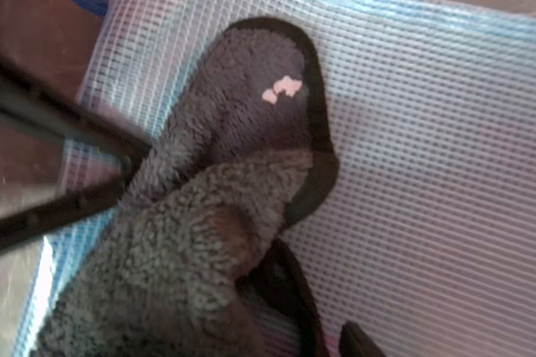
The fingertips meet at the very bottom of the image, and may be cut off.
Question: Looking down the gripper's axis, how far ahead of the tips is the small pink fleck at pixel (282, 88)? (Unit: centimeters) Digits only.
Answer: 5.2

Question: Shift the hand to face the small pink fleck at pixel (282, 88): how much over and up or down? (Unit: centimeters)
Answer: right: 1.7, up: 7.0

